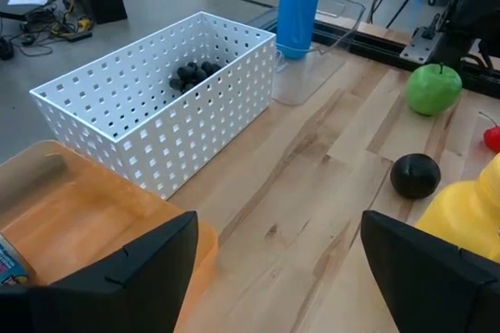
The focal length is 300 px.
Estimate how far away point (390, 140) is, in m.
0.466
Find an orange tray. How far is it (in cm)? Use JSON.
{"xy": [63, 207], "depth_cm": 36.1}
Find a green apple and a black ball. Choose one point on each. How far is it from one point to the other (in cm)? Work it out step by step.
Green apple: at (433, 84), depth ~ 46.8 cm
Black ball: at (415, 172), depth ~ 36.1 cm
Gap across the image ~ 16.3 cm
Depth gap = 46.8 - 36.1 = 10.7 cm
Straight-line distance = sqrt(gap across the image**2 + depth gap**2) = sqrt(16.3**2 + 10.7**2) = 19.5 cm
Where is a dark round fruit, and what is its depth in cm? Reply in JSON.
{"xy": [187, 72], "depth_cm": 46.4}
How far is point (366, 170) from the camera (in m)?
0.419
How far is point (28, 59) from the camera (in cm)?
227.4
